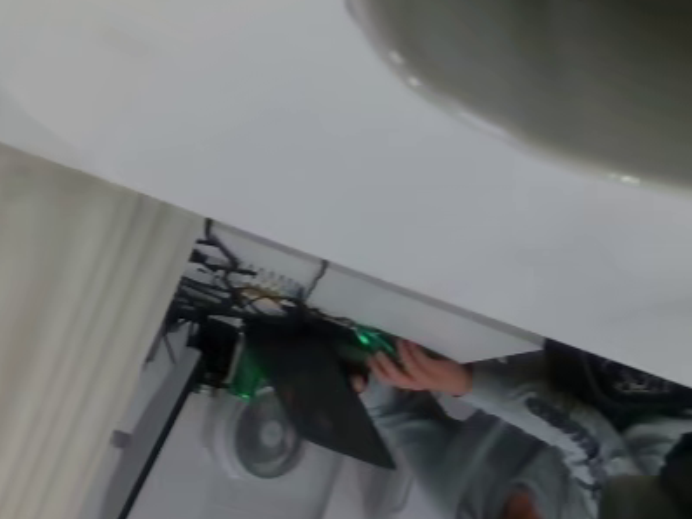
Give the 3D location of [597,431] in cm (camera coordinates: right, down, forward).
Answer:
(40.4, 27.8, 174.0)

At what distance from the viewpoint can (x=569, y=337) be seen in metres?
0.749

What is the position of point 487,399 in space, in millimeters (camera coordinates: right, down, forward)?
(221, 221, 1680)

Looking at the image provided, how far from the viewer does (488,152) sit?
43.7 centimetres

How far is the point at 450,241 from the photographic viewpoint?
59.6 cm

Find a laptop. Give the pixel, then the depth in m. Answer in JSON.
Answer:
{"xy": [307, 394], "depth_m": 1.834}

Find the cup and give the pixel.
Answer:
[445,44]

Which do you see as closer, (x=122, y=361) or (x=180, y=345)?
(x=122, y=361)

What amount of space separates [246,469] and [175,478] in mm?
279

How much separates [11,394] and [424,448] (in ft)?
4.918

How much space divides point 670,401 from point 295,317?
642mm

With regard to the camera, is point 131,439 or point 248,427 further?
point 248,427

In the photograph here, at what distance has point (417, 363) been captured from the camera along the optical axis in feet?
5.158

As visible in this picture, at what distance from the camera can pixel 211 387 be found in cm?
215.4

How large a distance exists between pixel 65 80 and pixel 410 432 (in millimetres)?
1729

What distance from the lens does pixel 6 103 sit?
624 millimetres

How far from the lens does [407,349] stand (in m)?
1.567

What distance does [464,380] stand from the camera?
162.0cm

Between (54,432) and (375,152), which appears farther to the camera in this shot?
(54,432)
